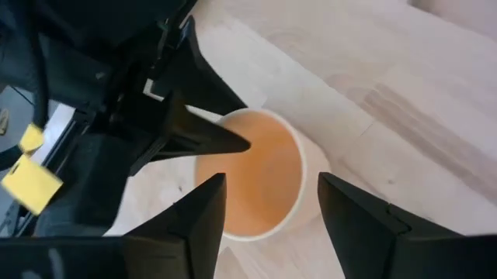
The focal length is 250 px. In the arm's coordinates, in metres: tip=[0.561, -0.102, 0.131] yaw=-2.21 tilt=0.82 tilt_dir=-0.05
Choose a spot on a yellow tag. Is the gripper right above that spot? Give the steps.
Yellow tag: pixel (29, 182)
Spot straight below the gripper: (340, 202)
Gap right in the picture ≈ -0.076 m
Gap up in the picture ≈ 0.000 m
Picture right, in the arm's axes = (cos(yaw), sin(yaw)) = (cos(-2.21), sin(-2.21)) = (-0.597, -0.803)
Picture up, in the arm's axes = (-sin(yaw), cos(yaw)) = (0.803, -0.597)
Move = gap right × picture right + gap up × picture up = -0.076 × (-0.597, -0.803) + 0.000 × (0.803, -0.597) = (0.045, 0.061) m
Target = tip + move = (0.561, -0.102) + (0.045, 0.061) = (0.606, -0.041) m
Length of the move = √(0.045² + 0.061²) = 0.076 m
Lined up (within 0.02 m)? 0.076 ≥ 0.02, so no
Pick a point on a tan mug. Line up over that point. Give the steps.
Tan mug: pixel (272, 171)
Spot straight below the gripper: (340, 202)
Gap right in the picture ≈ -0.054 m
Gap up in the picture ≈ 0.029 m
Picture right, in the arm's axes = (cos(yaw), sin(yaw)) = (cos(-2.21), sin(-2.21)) = (-0.597, -0.803)
Picture up, in the arm's axes = (-sin(yaw), cos(yaw)) = (0.803, -0.597)
Move = gap right × picture right + gap up × picture up = -0.054 × (-0.597, -0.803) + 0.029 × (0.803, -0.597) = (0.056, 0.026) m
Target = tip + move = (0.561, -0.102) + (0.056, 0.026) = (0.617, -0.076) m
Length of the move = √(0.056² + 0.026²) = 0.062 m
Lined up already (within 0.02 m)? 0.062 ≥ 0.02, so no
